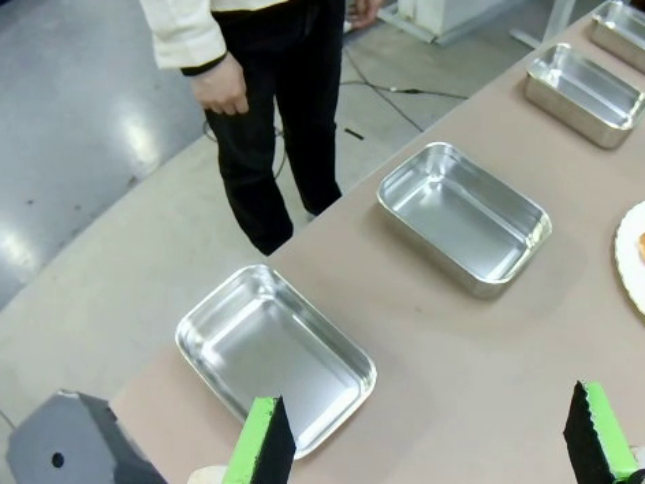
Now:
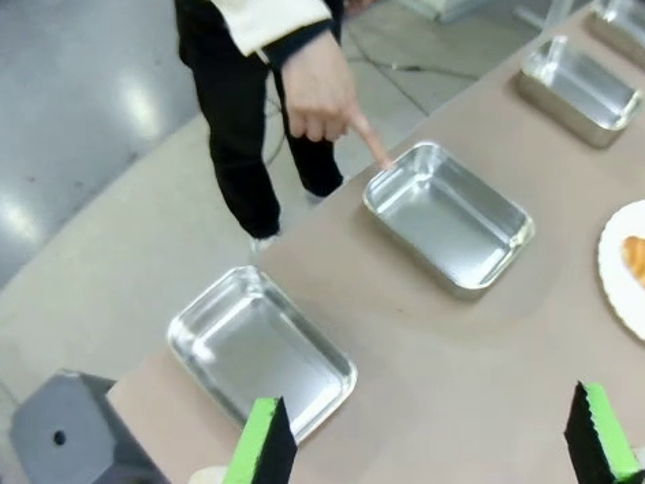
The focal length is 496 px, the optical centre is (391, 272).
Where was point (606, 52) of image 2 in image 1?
[608, 58]
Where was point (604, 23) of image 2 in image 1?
[606, 30]
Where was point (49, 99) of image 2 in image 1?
[48, 123]
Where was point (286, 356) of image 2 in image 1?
[300, 359]
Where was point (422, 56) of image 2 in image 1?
[420, 79]
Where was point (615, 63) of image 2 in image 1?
[618, 69]
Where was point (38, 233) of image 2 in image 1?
[37, 256]
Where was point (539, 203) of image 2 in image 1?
[552, 201]
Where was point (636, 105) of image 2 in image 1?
[642, 107]
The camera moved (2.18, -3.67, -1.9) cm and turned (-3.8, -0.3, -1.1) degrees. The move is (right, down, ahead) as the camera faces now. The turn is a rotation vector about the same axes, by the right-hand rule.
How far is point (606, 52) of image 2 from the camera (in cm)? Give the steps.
In image 1: (608, 58)
Lens distortion: too large to triangulate
Depth ≈ 78.9 cm
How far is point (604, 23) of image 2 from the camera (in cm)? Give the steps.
In image 1: (606, 30)
Lens distortion: too large to triangulate
Depth ≈ 76.7 cm
